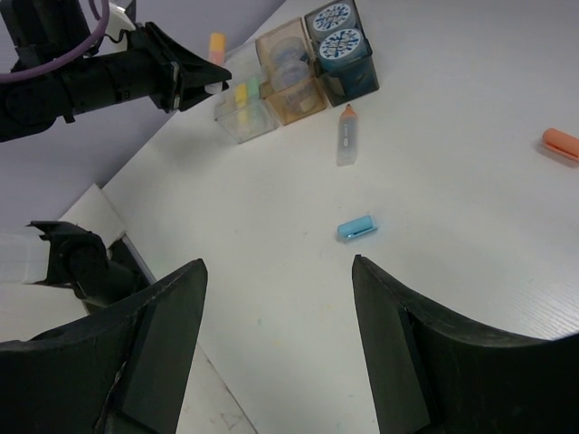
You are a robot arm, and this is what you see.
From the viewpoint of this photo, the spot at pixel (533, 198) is 14.0 in away.
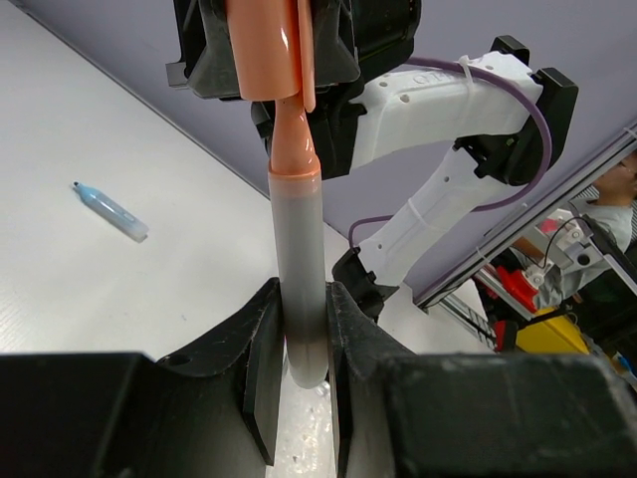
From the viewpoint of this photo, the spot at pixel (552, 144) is 14.6 in away.
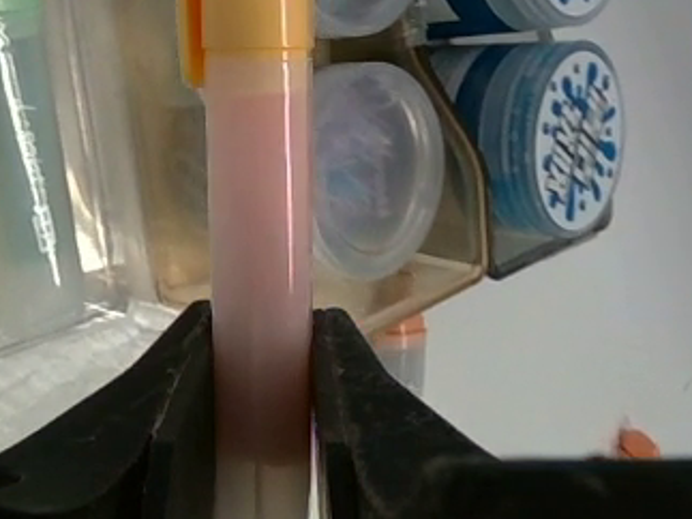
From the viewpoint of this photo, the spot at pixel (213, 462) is 4.5 in away.
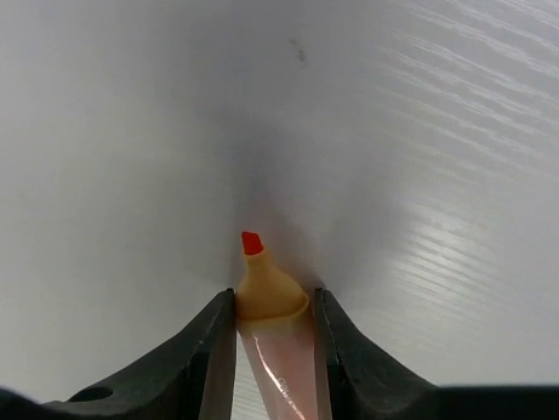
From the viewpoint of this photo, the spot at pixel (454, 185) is 5.0 in away.
